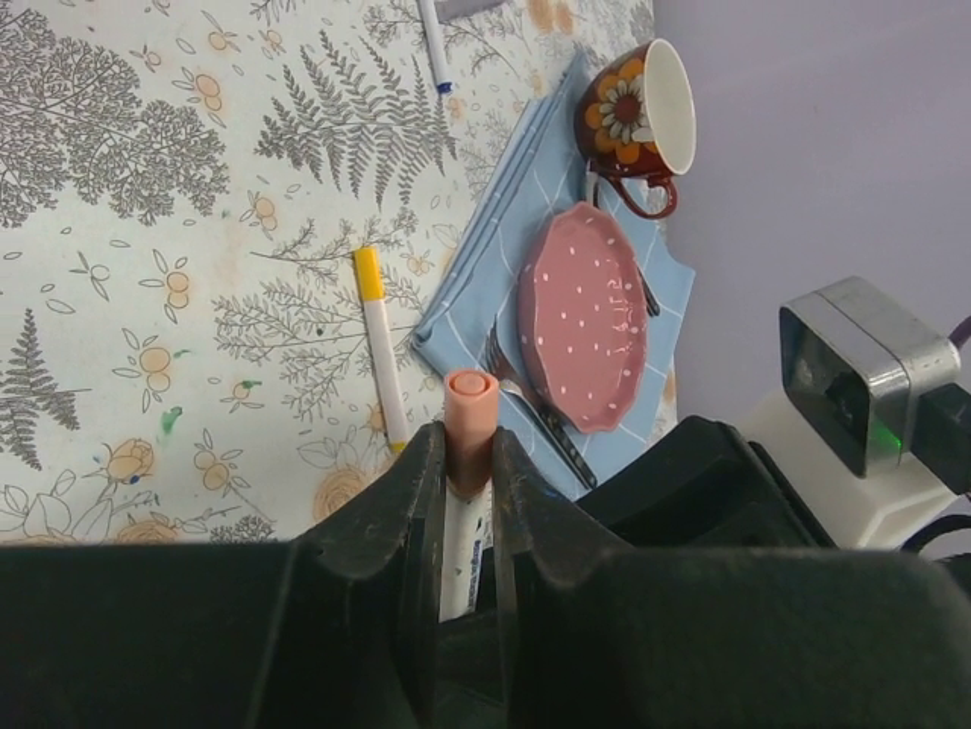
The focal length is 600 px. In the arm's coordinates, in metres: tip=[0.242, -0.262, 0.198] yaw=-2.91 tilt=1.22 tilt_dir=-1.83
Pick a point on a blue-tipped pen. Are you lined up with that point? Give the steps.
Blue-tipped pen: at (436, 46)
Where the gripper would land, going straight down: (148, 434)
Error right in the image ≈ 0.158 m
Error up in the image ≈ 0.256 m
Image right, in the arm's axes = (cos(yaw), sin(yaw)) = (cos(-2.91), sin(-2.91)) = (-0.973, -0.230)
Image up, in the arm's axes = (-sin(yaw), cos(yaw)) = (0.230, -0.973)
Move = error right × image right + error up × image up = 0.158 × (-0.973, -0.230) + 0.256 × (0.230, -0.973) = (-0.095, -0.285) m
Goal = tip + move = (0.242, -0.262) + (-0.095, -0.285) = (0.147, -0.547) m
Length of the move = √((-0.095)² + (-0.285)²) = 0.300 m
Lined up (within 0.02 m)? 0.300 ≥ 0.02, so no
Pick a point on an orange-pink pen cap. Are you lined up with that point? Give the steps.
Orange-pink pen cap: at (471, 407)
Where the gripper would land, going straight down: (148, 434)
Error right in the image ≈ -0.015 m (measured in the arm's xy plane; from this camera angle, the point appears right of the landing spot)
Error up in the image ≈ 0.008 m
Image right, in the arm's axes = (cos(yaw), sin(yaw)) = (cos(-2.91), sin(-2.91)) = (-0.973, -0.230)
Image up, in the arm's axes = (-sin(yaw), cos(yaw)) = (0.230, -0.973)
Move = error right × image right + error up × image up = -0.015 × (-0.973, -0.230) + 0.008 × (0.230, -0.973) = (0.016, -0.004) m
Goal = tip + move = (0.242, -0.262) + (0.016, -0.004) = (0.258, -0.266) m
Length of the move = √(0.016² + (-0.004)²) = 0.016 m
Lined up (within 0.02 m)? 0.016 < 0.02, so yes
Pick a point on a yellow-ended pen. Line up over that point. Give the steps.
Yellow-ended pen: at (377, 342)
Where the gripper would land, going straight down: (148, 434)
Error right in the image ≈ 0.120 m
Error up in the image ≈ 0.053 m
Image right, in the arm's axes = (cos(yaw), sin(yaw)) = (cos(-2.91), sin(-2.91)) = (-0.973, -0.230)
Image up, in the arm's axes = (-sin(yaw), cos(yaw)) = (0.230, -0.973)
Move = error right × image right + error up × image up = 0.120 × (-0.973, -0.230) + 0.053 × (0.230, -0.973) = (-0.105, -0.079) m
Goal = tip + move = (0.242, -0.262) + (-0.105, -0.079) = (0.137, -0.341) m
Length of the move = √((-0.105)² + (-0.079)²) = 0.131 m
Lined up before moving (within 0.02 m)? 0.131 ≥ 0.02, so no
